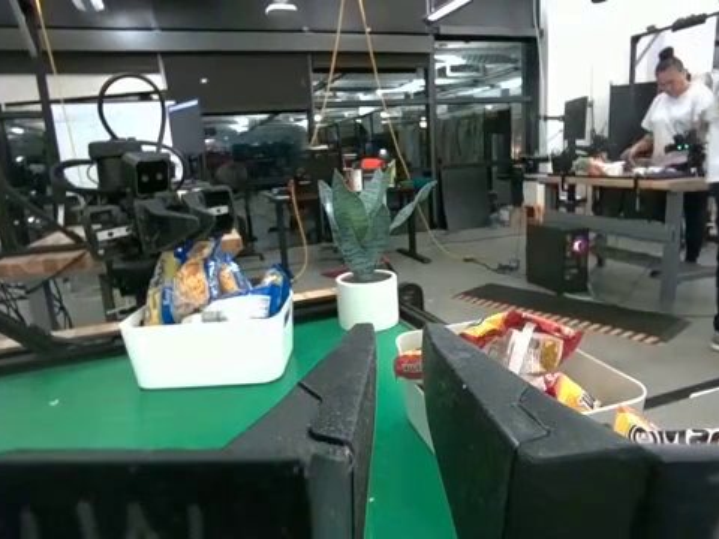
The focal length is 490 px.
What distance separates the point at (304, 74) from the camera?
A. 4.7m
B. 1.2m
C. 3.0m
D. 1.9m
A. 4.7m
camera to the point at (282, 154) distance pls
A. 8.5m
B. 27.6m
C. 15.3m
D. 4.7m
D. 4.7m
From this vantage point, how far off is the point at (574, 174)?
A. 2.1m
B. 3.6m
B. 3.6m
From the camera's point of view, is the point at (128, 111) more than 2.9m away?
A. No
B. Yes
B. Yes
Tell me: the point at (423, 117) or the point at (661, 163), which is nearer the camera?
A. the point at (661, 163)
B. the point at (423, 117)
A. the point at (661, 163)
